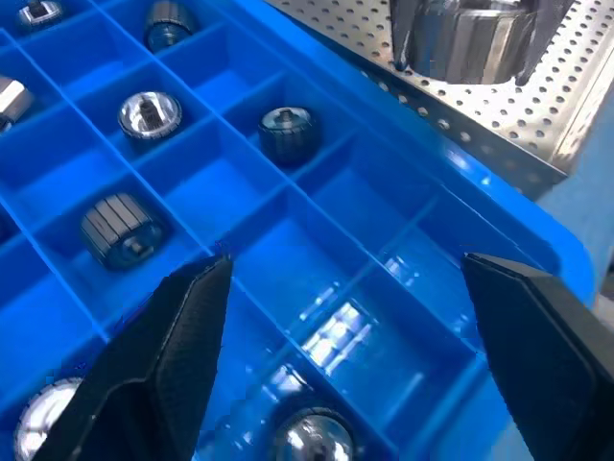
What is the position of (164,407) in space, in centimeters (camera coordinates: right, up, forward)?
(-2.4, -2.9, 6.2)

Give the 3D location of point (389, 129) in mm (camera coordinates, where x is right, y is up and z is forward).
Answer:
(41, 51, 183)

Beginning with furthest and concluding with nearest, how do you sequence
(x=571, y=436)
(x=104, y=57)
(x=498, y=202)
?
(x=104, y=57)
(x=498, y=202)
(x=571, y=436)

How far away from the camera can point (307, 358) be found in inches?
6.07

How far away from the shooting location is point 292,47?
0.199 metres

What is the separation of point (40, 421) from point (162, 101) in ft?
0.534

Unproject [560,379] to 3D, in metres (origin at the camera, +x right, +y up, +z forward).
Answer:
(0.044, -0.025, 0.064)

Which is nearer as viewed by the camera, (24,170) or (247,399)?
(247,399)

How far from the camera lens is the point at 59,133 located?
0.202 meters

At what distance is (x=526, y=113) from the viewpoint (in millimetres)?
277

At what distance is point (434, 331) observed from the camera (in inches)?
6.56

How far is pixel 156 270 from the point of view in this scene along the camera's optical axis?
18.7 centimetres

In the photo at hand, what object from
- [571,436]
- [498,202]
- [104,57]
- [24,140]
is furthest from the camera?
[104,57]

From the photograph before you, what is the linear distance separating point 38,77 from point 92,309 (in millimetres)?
146

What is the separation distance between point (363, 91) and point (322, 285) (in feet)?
0.326

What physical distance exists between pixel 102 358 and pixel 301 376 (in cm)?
11.8

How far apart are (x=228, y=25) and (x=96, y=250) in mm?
152

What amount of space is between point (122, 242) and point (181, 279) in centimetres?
11.0

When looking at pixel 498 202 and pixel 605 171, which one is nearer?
pixel 498 202

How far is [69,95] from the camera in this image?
9.23 inches

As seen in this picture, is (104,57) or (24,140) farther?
(104,57)

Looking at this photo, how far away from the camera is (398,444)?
14.4 cm

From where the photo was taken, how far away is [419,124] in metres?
0.180
